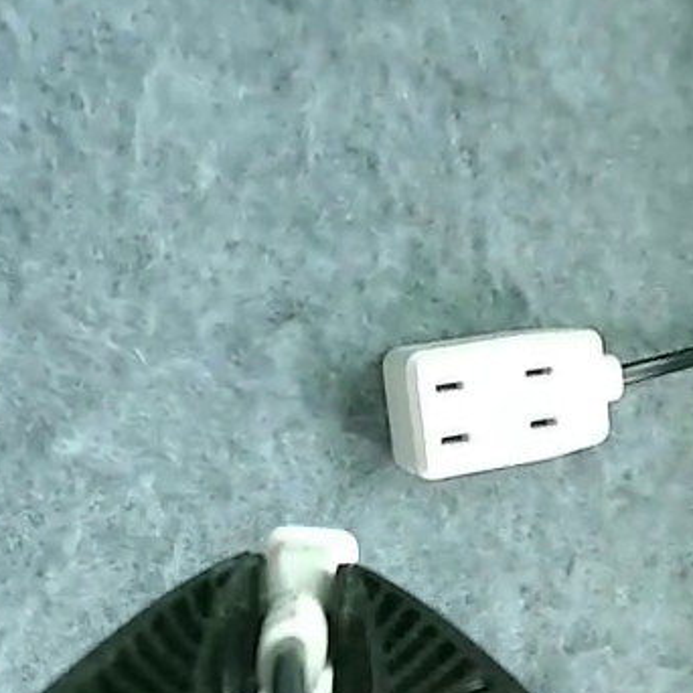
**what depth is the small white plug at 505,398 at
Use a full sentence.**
The camera sees the small white plug at 505,398 at a depth of 0.205 metres.

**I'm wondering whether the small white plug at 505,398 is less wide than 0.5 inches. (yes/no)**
No.

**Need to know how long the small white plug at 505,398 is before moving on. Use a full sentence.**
In real life, the small white plug at 505,398 is about 0.058 metres long.

